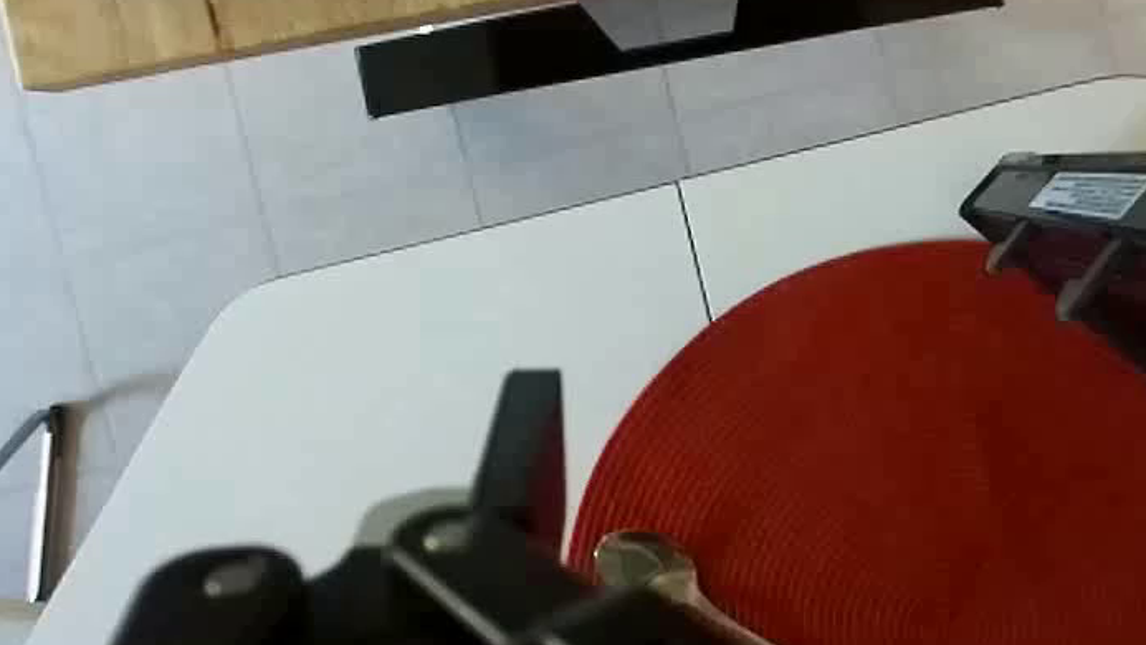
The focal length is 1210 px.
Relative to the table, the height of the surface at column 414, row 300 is 0.0 centimeters.
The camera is 57.2 centimeters above the table.
